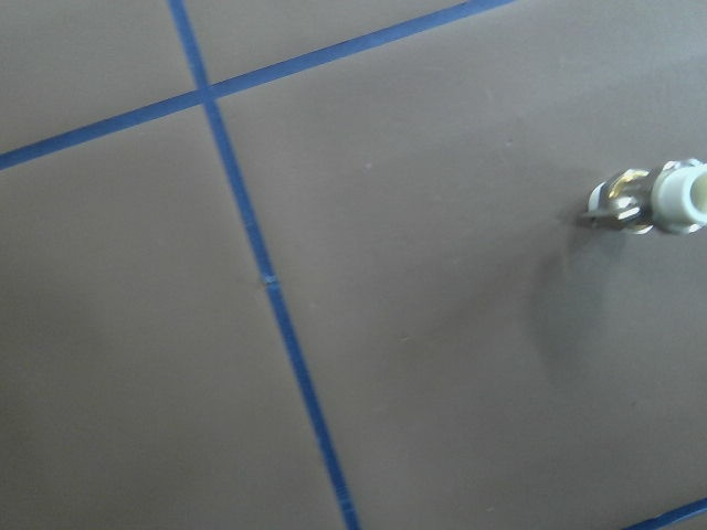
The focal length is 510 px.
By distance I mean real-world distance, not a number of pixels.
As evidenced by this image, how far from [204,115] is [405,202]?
150mm

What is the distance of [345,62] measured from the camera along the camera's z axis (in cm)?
35.5

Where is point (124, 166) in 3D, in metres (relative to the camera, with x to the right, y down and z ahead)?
(-0.156, -0.069, 0.349)

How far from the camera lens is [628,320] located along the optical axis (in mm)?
373

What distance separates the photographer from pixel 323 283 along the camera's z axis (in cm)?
36.0

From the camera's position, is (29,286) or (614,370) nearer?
(29,286)

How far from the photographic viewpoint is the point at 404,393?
36.6cm

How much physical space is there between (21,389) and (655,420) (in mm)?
452

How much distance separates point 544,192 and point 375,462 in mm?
227

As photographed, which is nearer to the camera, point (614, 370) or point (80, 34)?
point (80, 34)

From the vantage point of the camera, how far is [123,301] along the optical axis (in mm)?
353

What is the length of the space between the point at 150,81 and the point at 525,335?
315 mm

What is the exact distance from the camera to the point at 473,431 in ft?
1.213

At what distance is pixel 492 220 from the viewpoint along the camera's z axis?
364mm

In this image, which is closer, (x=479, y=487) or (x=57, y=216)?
(x=57, y=216)

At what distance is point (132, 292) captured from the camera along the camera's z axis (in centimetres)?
35.3

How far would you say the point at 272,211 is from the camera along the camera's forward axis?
0.356 meters

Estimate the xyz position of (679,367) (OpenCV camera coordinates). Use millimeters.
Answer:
(239, 73, 376)

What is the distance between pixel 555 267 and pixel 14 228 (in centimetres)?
37.5

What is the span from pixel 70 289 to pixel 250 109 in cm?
17.4

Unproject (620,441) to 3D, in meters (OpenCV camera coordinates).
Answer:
(0.195, 0.127, 0.376)
